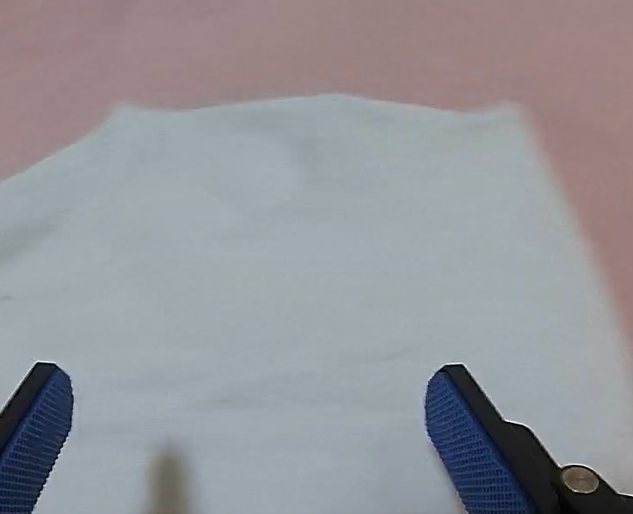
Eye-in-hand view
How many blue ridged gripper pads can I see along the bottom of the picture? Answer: Two blue pads
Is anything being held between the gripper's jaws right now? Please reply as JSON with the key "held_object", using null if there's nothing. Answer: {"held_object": null}
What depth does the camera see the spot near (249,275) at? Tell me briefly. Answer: 8.0 inches, roughly.
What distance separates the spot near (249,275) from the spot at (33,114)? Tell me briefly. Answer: 9.6 inches or so.
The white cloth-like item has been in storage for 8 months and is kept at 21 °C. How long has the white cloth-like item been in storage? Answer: The white cloth-like item has been in storage for 8 months.
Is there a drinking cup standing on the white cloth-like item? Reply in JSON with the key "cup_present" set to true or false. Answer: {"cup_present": false}
